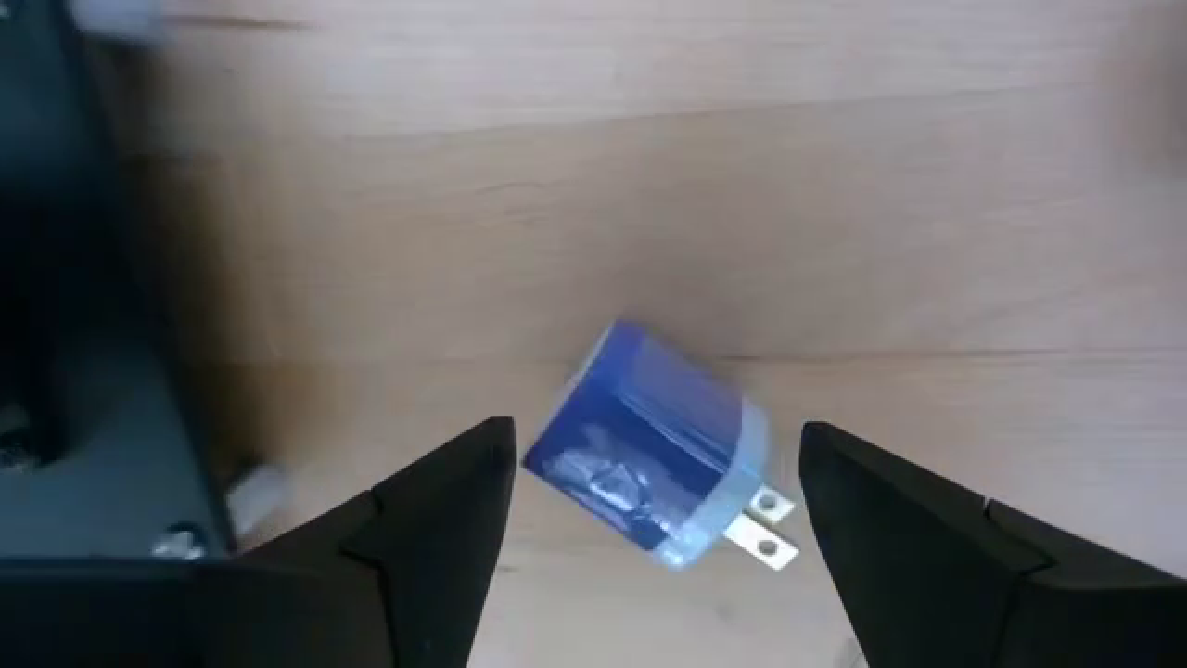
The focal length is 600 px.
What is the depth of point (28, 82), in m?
0.099
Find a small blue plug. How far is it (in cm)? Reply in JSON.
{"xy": [644, 442], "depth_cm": 9.8}
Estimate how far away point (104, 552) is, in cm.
13.2
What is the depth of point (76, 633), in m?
0.036
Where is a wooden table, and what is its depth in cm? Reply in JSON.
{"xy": [742, 205], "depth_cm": 11.3}
